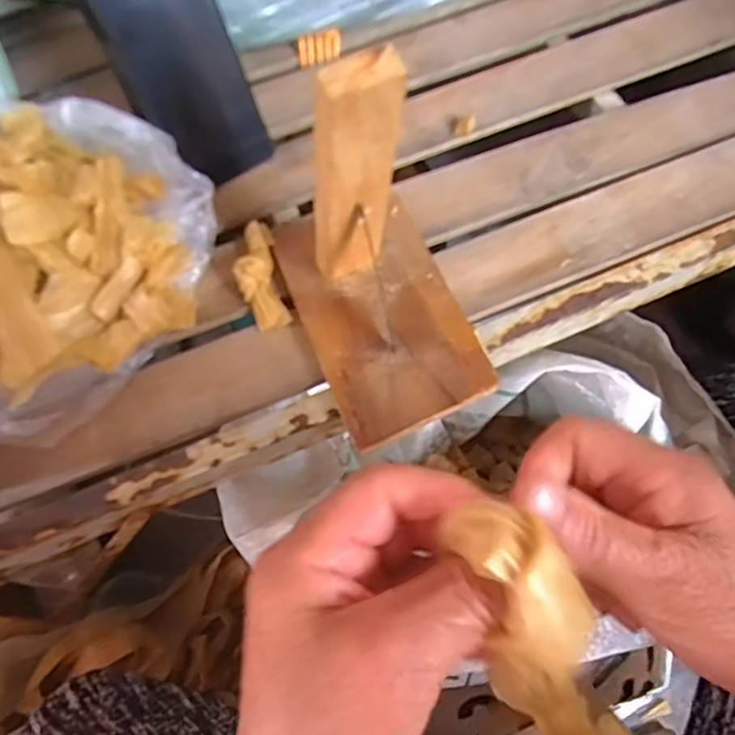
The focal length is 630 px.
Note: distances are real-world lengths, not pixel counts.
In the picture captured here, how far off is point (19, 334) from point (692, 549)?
37.2 centimetres

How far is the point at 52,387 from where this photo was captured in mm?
414

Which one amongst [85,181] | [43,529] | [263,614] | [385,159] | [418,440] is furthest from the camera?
[418,440]

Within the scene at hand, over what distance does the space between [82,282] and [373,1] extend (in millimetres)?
333

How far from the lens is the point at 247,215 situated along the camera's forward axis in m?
0.488

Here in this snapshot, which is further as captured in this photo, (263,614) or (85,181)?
(85,181)

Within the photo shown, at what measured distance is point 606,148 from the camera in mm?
484

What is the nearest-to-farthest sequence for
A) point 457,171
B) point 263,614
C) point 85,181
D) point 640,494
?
point 263,614 < point 640,494 < point 85,181 < point 457,171

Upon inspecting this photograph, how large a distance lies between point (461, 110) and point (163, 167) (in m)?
0.240

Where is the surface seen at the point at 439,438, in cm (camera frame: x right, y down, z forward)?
(6.2, 6.1, 53.8)

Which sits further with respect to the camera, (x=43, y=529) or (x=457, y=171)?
(x=457, y=171)

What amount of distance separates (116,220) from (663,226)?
38.6cm

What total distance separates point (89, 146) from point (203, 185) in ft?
0.331

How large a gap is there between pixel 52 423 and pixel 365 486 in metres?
0.297

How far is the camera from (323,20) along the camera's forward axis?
0.522 metres

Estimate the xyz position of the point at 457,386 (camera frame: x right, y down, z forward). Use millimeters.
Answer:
(57, 12, 393)

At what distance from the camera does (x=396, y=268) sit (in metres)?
0.433

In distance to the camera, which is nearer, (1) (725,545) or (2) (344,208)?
(1) (725,545)

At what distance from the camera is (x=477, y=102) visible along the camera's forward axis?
51.0 centimetres

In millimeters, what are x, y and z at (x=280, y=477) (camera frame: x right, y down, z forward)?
(-68, 86, 487)

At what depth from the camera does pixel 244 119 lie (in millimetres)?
463

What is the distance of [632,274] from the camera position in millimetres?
438

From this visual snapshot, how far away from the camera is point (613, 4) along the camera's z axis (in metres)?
0.570
